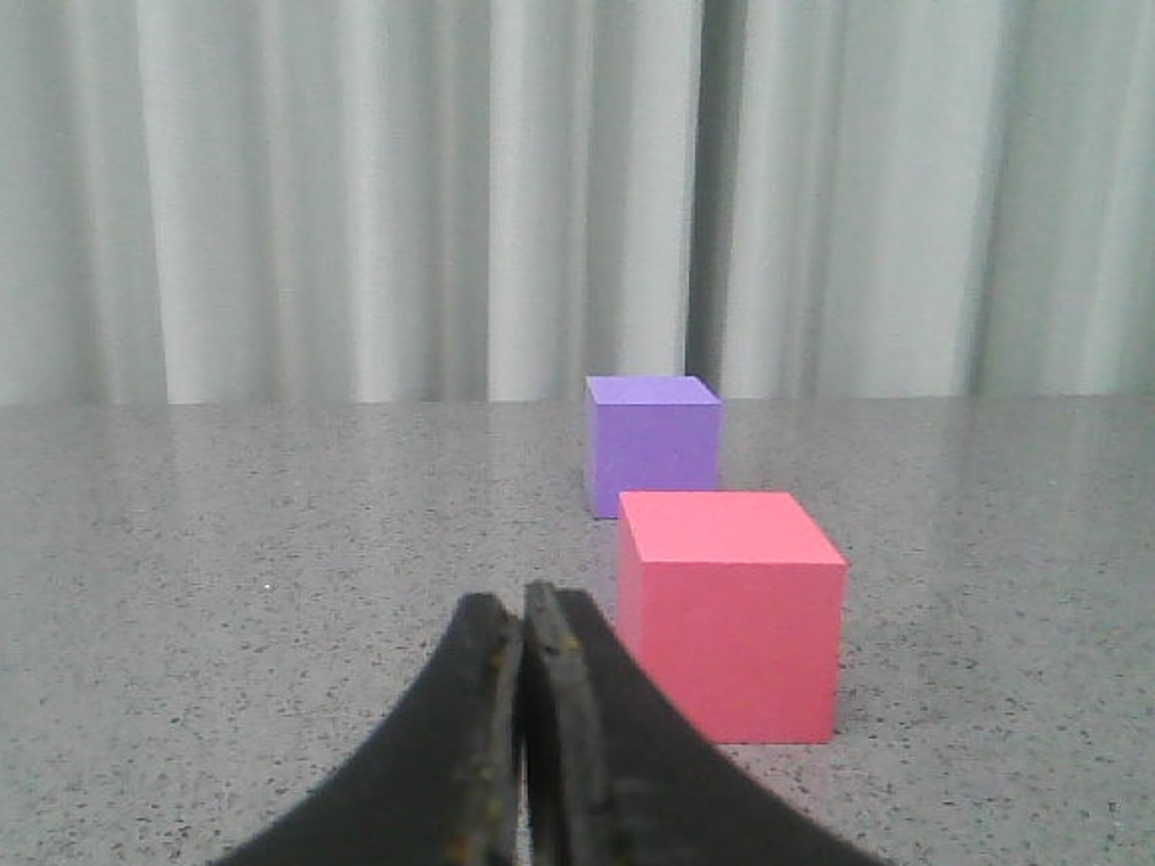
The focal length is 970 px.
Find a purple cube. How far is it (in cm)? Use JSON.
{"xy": [654, 444], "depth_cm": 47.9}
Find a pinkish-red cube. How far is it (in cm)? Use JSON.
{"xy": [729, 612], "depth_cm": 29.0}
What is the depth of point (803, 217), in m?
0.718
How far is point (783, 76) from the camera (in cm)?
67.5
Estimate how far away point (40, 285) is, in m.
0.698
